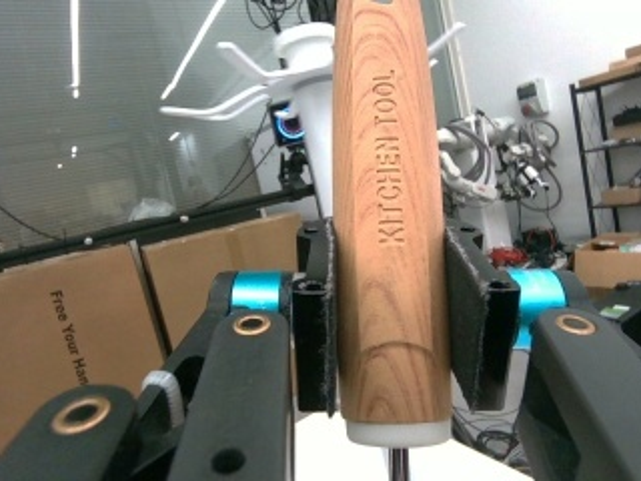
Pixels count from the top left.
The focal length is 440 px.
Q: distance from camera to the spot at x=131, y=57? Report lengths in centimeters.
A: 252.0 cm
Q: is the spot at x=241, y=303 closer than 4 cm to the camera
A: no
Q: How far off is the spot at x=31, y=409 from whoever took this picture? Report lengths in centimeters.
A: 176.4 cm
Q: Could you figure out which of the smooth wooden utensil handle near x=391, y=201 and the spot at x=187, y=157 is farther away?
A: the spot at x=187, y=157
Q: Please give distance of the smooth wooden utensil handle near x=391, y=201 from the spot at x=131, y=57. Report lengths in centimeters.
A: 285.6 cm
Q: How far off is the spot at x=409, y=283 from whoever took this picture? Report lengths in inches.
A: 3.5 in
